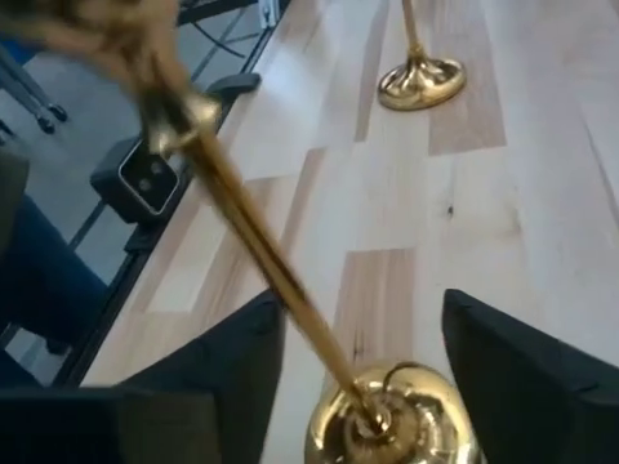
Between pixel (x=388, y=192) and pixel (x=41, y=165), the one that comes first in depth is pixel (x=388, y=192).
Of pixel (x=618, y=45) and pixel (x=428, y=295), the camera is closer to pixel (x=428, y=295).
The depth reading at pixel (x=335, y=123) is 32.2 cm.
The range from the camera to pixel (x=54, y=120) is 281.0 cm.
